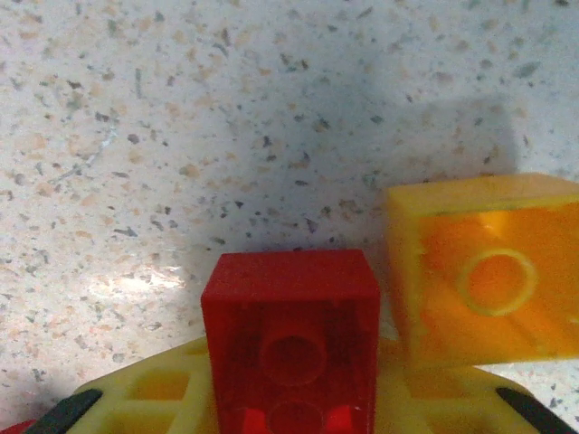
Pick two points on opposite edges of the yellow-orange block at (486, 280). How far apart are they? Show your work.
Physical size ≈ 3.6 cm
Edges: (481, 178), (490, 363)
Size in the image = √((490 − 481)² + (363 − 178)²) = 185 px
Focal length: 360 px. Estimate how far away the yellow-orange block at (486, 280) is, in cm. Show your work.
Distance = focal length × physical size / size in the image = 360 × 3.6 / 185 = 7.0 cm
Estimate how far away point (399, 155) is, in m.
0.08
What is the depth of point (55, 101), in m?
0.08
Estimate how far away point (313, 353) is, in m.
0.06
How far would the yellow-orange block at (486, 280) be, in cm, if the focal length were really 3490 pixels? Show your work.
Distance = focal length × physical size / size in the image = 3490 × 3.6 / 185 = 67.9 cm
